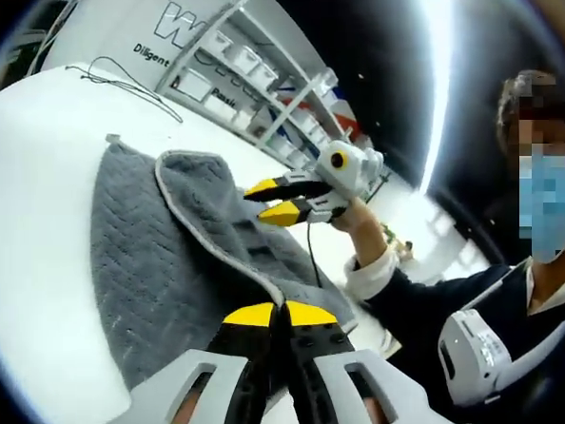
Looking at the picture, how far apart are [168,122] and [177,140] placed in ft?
0.459

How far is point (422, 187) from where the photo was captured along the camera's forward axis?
4.663 meters

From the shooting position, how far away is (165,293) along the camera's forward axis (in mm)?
131

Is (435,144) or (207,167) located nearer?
(207,167)

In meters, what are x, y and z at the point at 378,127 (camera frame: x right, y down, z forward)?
(2.245, -1.976, 4.083)

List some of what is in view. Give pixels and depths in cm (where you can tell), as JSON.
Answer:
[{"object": "grey quilted towel", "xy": [151, 262], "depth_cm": 14.2}, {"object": "person", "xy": [418, 305], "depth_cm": 30.5}, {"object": "white table", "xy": [28, 224]}]

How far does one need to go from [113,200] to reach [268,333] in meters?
0.192

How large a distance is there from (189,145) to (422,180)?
5.485 m

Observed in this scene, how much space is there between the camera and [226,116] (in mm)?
2397

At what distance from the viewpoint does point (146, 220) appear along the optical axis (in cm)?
17.2

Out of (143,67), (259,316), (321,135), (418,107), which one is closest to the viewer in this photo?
(259,316)

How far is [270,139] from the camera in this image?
130.47 inches

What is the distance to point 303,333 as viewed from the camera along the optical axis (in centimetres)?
7.6

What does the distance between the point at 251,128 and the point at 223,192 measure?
10.387 feet

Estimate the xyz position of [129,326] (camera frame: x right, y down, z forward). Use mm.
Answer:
(-98, 73, 86)

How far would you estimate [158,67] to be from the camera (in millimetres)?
1618

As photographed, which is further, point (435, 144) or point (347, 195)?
point (435, 144)

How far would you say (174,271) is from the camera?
15.4 cm
